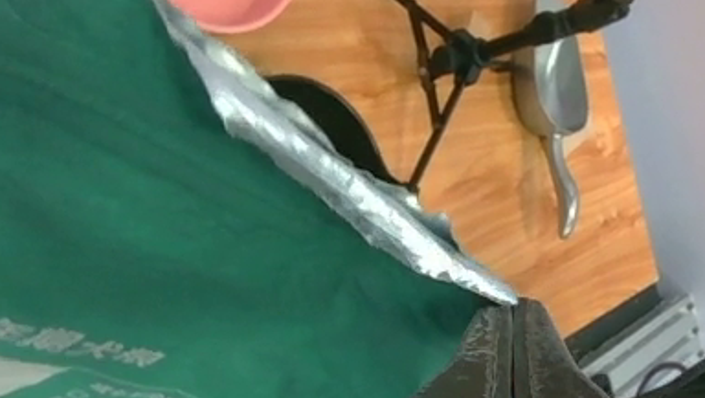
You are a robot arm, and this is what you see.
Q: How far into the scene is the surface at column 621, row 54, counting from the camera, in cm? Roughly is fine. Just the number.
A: 87
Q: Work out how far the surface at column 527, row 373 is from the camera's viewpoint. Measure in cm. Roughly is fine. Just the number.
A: 10
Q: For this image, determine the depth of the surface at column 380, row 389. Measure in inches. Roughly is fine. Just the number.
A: 6
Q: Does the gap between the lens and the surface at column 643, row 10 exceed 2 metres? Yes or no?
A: No.
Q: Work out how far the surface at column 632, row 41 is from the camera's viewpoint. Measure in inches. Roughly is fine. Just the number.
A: 34
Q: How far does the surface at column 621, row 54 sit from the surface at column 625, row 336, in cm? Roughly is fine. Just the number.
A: 32
